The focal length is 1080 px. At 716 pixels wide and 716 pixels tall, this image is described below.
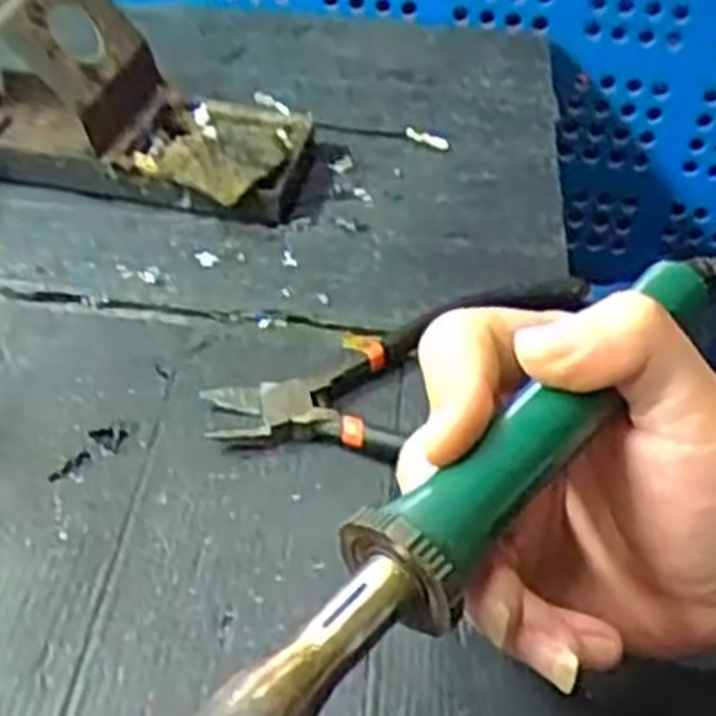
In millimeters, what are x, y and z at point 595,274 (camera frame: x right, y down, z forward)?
(151, -53, 696)

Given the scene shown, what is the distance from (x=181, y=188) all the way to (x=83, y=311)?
0.083 m

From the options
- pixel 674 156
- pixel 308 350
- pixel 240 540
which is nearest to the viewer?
pixel 240 540

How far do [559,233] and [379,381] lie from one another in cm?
13.7

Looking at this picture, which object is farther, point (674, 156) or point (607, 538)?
point (674, 156)

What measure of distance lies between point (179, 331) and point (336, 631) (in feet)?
0.696

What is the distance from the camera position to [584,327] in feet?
0.874

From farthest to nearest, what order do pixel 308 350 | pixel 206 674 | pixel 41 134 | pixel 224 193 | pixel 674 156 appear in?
pixel 674 156 > pixel 41 134 > pixel 224 193 > pixel 308 350 > pixel 206 674

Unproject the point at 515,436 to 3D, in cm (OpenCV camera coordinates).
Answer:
(3.8, 1.9, 25.9)

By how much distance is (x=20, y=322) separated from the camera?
0.416 m

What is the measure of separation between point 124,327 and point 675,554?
0.763 feet

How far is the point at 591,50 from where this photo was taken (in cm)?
61.6

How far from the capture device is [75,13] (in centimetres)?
47.8

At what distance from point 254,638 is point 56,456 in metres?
0.100

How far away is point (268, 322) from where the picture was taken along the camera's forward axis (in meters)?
0.431

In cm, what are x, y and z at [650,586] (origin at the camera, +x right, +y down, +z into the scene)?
(8.1, 6.3, 29.5)

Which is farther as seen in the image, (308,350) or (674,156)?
(674,156)

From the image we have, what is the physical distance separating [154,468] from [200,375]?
1.95 inches

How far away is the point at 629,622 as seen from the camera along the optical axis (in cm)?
30.0

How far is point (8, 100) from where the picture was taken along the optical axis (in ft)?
1.832

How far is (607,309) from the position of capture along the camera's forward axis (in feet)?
0.875

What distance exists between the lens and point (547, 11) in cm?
60.4

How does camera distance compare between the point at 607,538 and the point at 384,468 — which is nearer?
the point at 607,538
